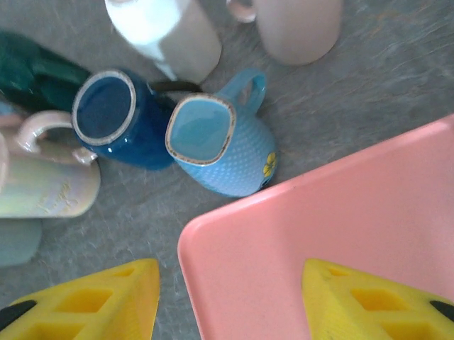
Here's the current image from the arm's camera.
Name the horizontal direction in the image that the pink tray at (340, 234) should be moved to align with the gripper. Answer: left
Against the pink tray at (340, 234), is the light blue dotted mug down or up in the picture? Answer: up
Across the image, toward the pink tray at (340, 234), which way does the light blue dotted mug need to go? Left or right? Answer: right
